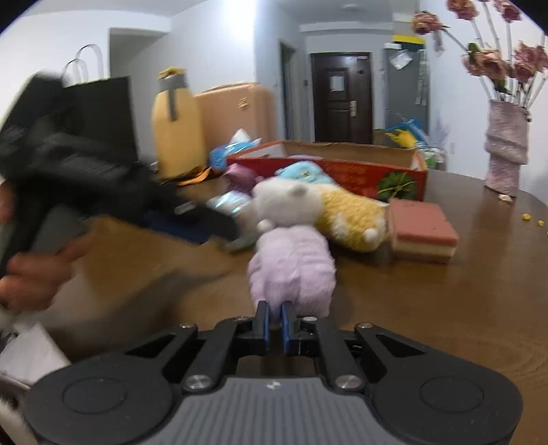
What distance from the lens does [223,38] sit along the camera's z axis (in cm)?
224.4

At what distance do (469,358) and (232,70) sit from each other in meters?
3.216

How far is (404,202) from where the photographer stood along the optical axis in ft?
0.944

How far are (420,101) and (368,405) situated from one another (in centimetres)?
319.8

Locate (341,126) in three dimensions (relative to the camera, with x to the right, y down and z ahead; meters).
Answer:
(1.222, -2.230, 4.208)

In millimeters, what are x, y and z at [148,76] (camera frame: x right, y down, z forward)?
(-1889, -2552, 2824)

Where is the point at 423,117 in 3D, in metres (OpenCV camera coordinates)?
(1.710, -1.488, 2.285)

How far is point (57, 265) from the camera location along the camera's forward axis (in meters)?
0.122

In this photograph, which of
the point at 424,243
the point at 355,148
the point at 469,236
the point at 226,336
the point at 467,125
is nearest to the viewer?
the point at 226,336

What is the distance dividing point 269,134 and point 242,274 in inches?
23.07

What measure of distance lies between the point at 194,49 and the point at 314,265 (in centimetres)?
357.5

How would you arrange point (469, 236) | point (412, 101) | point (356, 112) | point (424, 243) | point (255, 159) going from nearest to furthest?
point (424, 243) < point (469, 236) < point (255, 159) < point (412, 101) < point (356, 112)

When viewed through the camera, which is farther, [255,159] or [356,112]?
[356,112]

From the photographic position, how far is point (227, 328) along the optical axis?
0.091m

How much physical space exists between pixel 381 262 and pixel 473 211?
0.892ft

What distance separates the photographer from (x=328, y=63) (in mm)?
3671

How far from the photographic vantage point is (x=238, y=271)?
0.241 metres

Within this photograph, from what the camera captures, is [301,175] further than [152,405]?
Yes

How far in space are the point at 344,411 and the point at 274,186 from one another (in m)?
0.202

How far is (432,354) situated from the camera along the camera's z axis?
2.42 inches

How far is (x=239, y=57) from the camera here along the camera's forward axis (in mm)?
2325

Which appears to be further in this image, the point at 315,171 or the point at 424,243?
the point at 315,171

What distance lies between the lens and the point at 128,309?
0.198m
